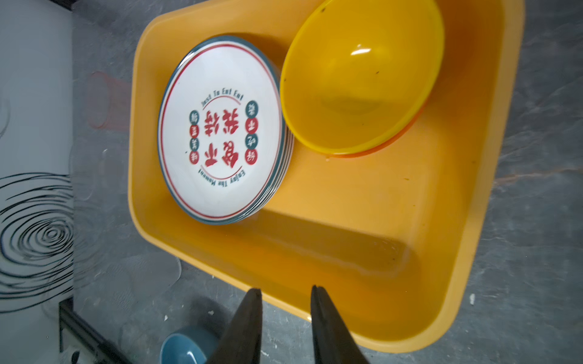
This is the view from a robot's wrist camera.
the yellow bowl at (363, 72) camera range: 7.0 inches.
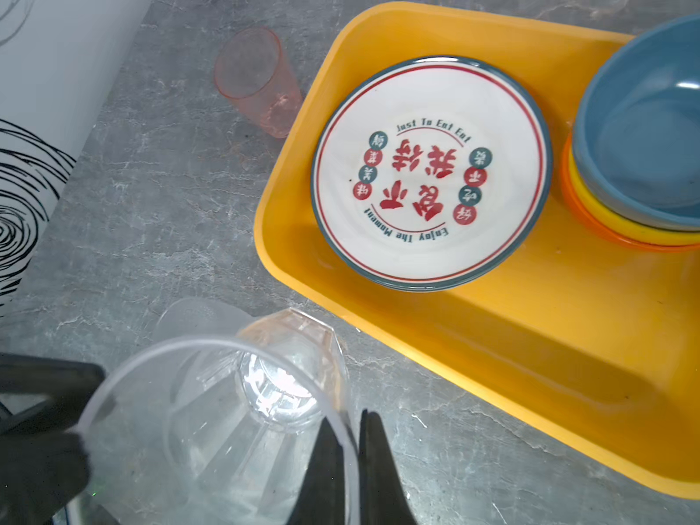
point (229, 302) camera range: 13.1 inches.
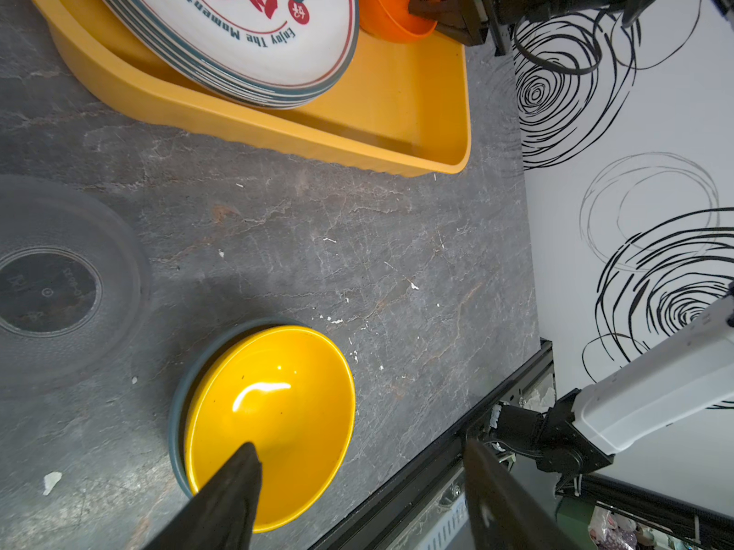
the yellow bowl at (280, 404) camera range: 9.2 inches.
